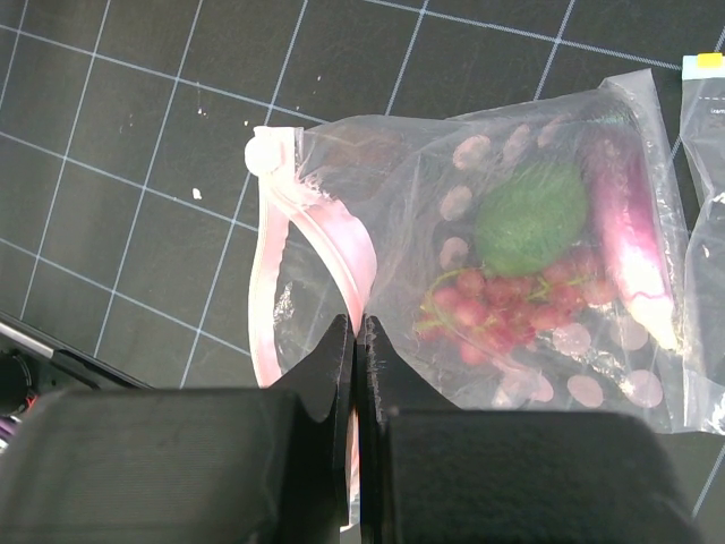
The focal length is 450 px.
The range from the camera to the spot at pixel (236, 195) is 403 mm.
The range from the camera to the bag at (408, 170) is 361 mm.
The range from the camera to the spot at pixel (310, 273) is 379 mm.
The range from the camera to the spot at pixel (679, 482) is 317 mm.
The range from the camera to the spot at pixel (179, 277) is 419 mm.
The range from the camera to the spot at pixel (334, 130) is 376 mm.
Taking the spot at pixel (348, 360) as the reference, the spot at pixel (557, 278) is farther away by 230 mm.
